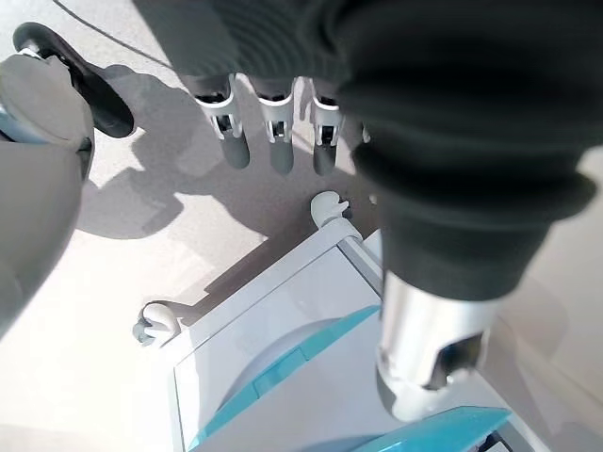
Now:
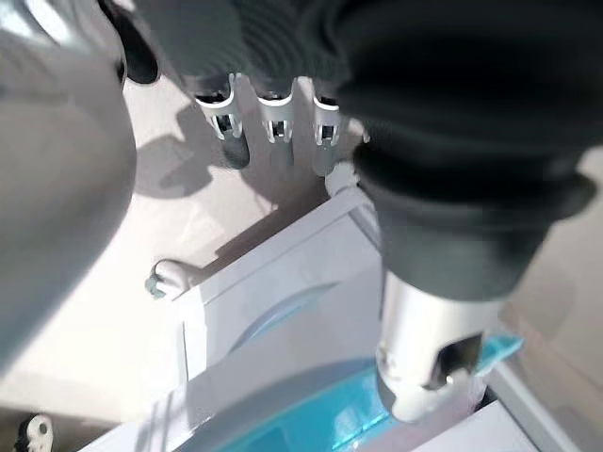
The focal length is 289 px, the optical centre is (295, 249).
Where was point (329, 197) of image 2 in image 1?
[316, 228]
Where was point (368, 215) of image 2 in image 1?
[356, 246]
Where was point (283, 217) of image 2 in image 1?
[272, 250]
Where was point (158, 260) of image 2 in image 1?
[147, 302]
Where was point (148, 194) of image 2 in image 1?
[133, 238]
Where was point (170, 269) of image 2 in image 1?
[159, 312]
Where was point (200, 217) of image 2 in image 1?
[187, 255]
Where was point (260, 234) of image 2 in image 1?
[250, 267]
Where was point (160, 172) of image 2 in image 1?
[144, 216]
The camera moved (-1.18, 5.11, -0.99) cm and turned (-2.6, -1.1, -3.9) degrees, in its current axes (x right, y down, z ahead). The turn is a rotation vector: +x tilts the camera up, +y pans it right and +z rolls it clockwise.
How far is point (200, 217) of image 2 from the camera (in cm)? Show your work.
Same point in image 1: (187, 255)
Lens distortion: small
Without the rotation = (187, 255) rotated by (2.6, 1.1, 3.9) degrees = (193, 235)
Parallax in y = 235 - 217 = 18 px
Pixels from centre = 235 - 249 = -14 px
Depth = (focal length · move down - pixels from centre · move ahead) / parallax = (289 · 5.11 - (-14) · (-0.99)) / 18 = (1476.79 - 13.86) / 18 = 1462.93 / 18 = 81.3 cm
